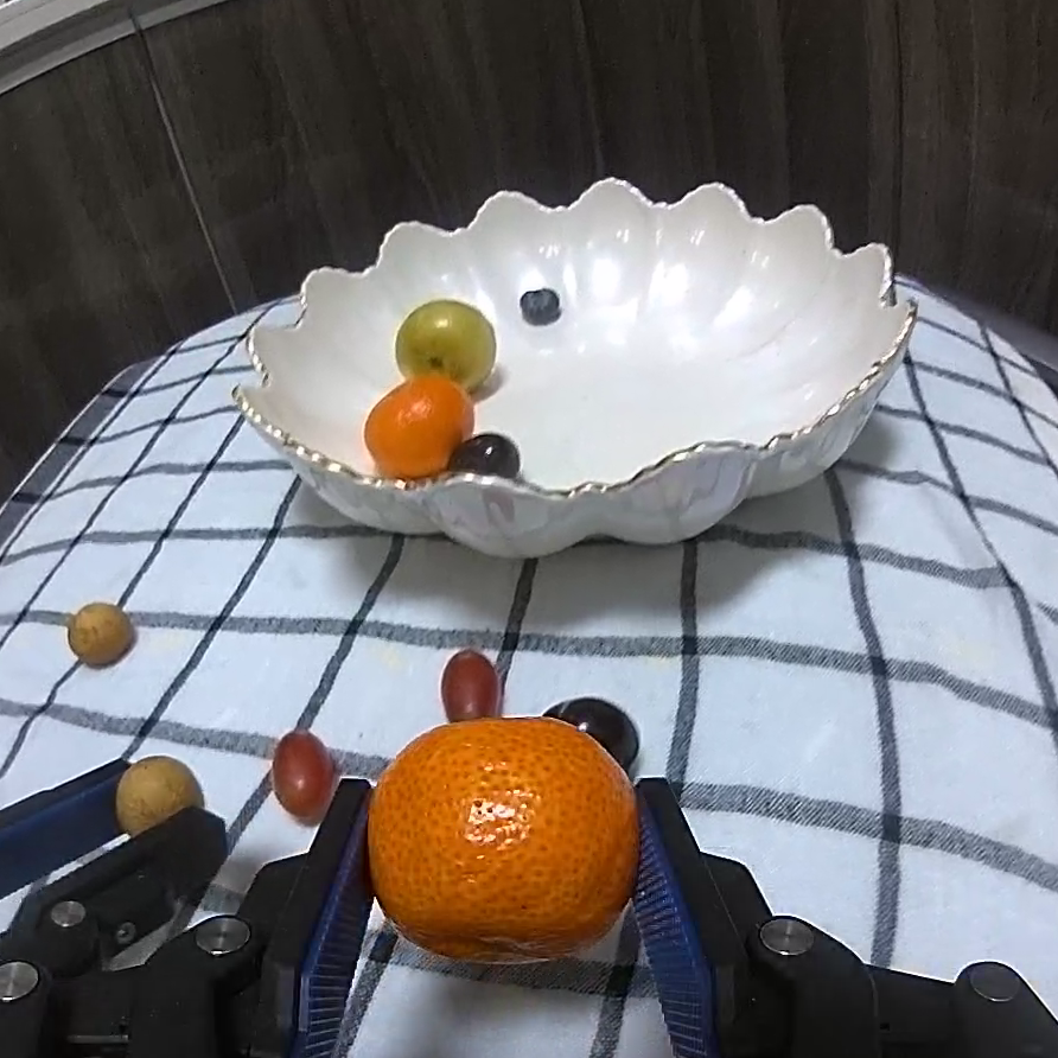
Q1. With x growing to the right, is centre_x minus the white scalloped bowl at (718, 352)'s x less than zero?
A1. Yes

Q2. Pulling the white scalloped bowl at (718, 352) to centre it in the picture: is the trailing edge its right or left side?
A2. Right

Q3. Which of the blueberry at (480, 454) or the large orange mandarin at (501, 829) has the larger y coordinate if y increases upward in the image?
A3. The blueberry

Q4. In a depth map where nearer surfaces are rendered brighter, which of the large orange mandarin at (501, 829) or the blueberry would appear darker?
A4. The blueberry

